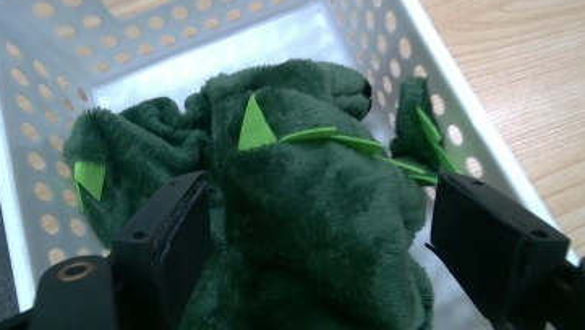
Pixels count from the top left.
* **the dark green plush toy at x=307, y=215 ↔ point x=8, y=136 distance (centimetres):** 12.1
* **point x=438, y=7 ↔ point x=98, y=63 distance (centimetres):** 20.9
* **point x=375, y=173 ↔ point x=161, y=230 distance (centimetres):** 6.8
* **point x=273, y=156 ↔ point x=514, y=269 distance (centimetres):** 7.0
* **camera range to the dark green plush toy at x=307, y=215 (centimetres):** 10.3
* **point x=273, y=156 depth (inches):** 4.4
